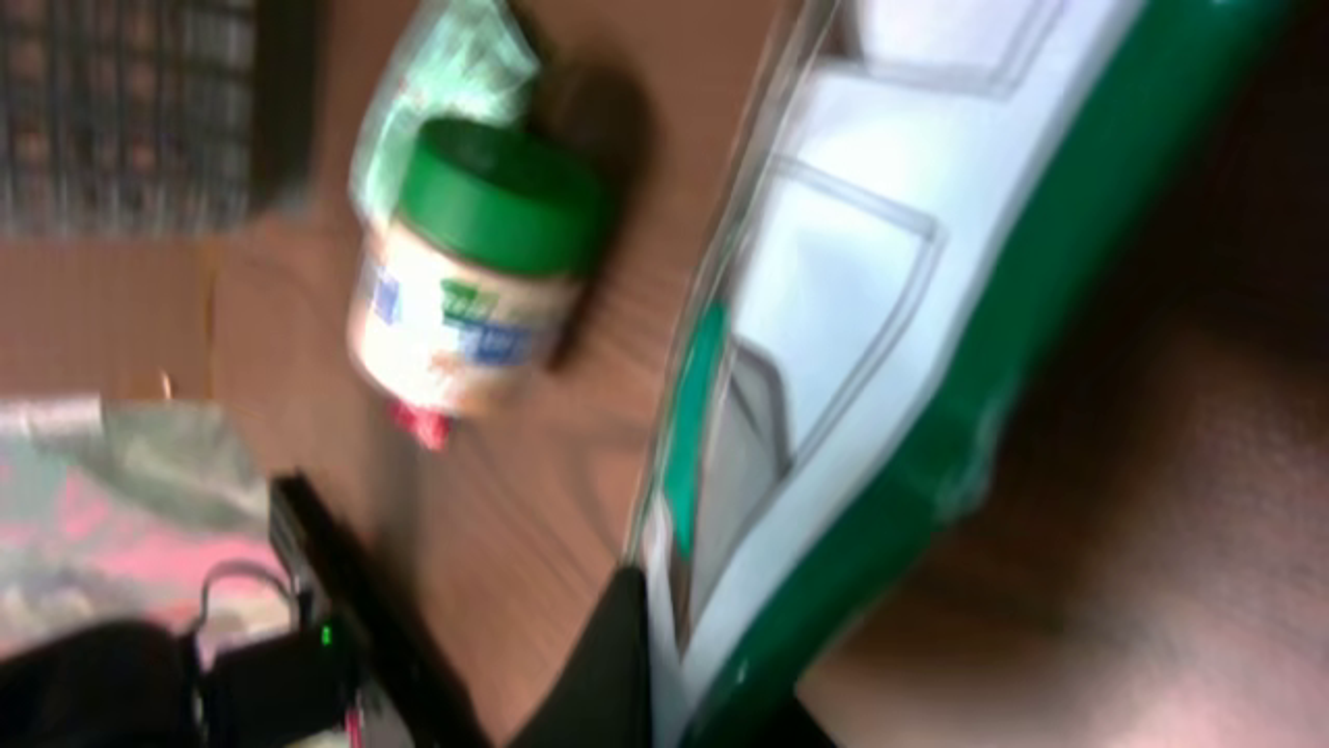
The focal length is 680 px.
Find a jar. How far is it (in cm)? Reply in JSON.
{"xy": [482, 256], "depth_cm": 20.0}
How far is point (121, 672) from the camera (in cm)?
31.8
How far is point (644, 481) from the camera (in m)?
0.23
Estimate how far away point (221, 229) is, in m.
0.46
